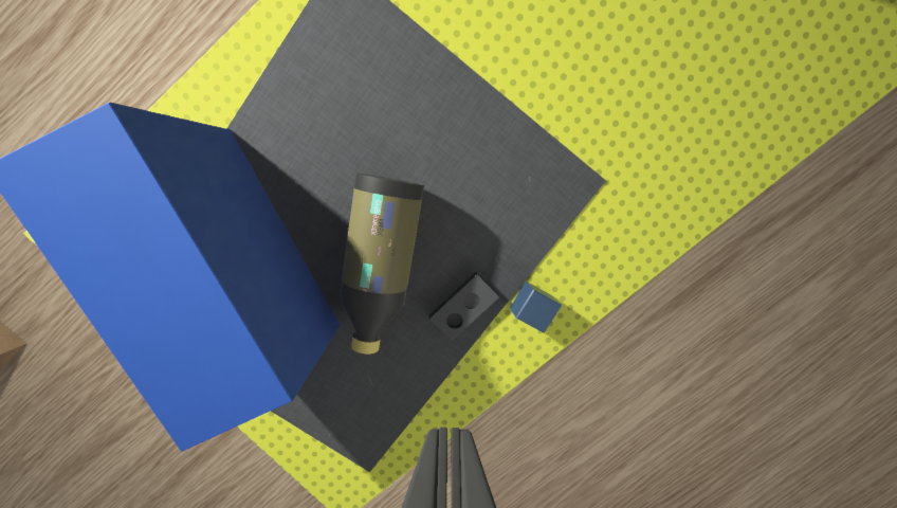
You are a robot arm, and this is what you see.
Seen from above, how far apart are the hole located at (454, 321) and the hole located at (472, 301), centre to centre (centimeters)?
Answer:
3.1 centimeters
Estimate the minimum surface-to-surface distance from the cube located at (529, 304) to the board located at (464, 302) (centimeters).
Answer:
2.1 centimeters
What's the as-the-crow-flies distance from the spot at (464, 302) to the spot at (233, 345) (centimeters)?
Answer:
24.2 centimeters
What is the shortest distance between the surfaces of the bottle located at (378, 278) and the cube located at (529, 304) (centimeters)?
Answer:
12.3 centimeters
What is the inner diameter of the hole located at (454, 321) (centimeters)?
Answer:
1.9 centimeters
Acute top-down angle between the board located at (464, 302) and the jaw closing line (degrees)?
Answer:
44 deg
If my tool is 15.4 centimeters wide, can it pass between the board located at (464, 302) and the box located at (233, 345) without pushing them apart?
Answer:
No
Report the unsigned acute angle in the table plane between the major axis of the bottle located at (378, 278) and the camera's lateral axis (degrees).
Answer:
80 deg
